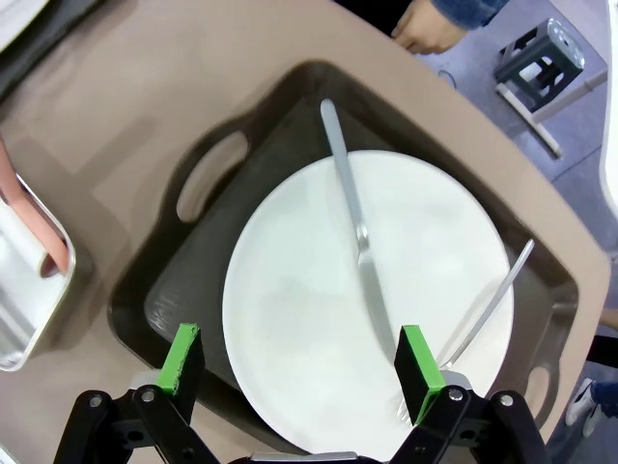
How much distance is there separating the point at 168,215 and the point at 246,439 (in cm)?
19.6

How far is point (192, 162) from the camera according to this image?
28.2cm

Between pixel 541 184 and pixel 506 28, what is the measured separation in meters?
1.851

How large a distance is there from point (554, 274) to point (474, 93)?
4.402ft

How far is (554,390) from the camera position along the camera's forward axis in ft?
1.024

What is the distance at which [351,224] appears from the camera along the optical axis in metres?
0.287

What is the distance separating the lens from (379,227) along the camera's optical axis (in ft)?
0.960

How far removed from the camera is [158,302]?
25.9cm

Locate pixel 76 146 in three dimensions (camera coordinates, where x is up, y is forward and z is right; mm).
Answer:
(84, 264, -214)

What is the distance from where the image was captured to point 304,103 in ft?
1.013

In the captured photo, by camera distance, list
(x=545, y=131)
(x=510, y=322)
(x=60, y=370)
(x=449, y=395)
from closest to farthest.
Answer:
1. (x=449, y=395)
2. (x=60, y=370)
3. (x=510, y=322)
4. (x=545, y=131)

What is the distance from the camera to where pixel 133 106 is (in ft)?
0.915

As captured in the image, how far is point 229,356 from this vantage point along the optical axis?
9.53 inches

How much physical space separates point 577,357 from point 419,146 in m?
0.331

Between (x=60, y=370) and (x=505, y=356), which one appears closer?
(x=60, y=370)

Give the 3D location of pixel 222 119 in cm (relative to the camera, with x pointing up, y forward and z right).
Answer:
(10.5, 29.2, -7.8)

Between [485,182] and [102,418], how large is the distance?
0.367m

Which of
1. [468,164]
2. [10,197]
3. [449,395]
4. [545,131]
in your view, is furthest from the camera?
[545,131]

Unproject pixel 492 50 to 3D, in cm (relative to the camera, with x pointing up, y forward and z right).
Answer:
(97.1, 146.3, 94.7)

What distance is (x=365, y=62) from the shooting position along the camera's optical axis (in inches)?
13.00

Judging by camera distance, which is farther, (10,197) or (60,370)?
(60,370)

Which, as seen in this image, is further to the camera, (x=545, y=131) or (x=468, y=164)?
(x=545, y=131)

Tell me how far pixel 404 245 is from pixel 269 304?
0.410 feet
